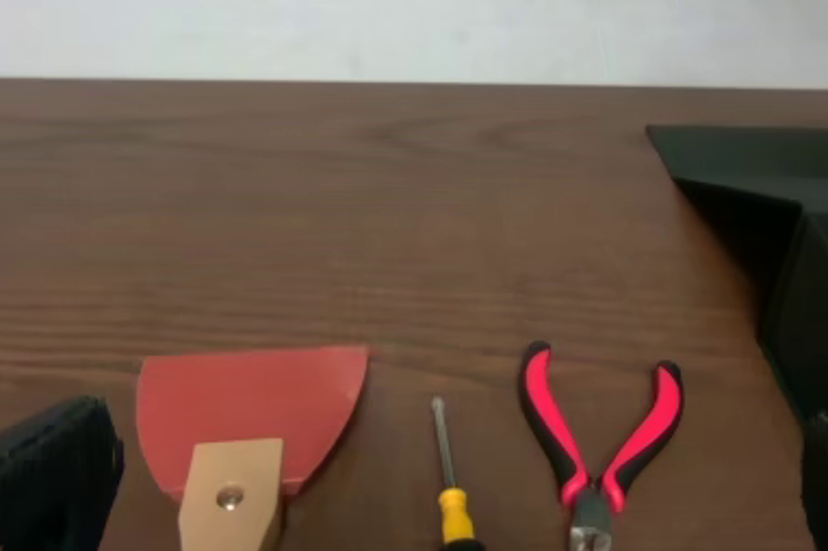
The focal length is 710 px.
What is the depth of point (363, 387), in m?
0.32
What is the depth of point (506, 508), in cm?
27.1
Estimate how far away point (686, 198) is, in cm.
47.3
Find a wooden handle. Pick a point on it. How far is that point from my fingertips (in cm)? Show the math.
Where the fingertips would meet: pixel (458, 441), depth ~ 9.5 cm
Wooden handle: pixel (230, 504), depth ~ 25.6 cm
Ahead = object depth - fingertip depth = 25.6 - 9.5 = 16.1 cm
Right of the fingertips ~ -8.5 cm
Down from the fingertips ~ 8.0 cm
Total distance = sqrt(ahead**2 + right**2 + down**2) = sqrt(16.1**2 + (-8.5)**2 + 8.0**2) = 19.9 cm
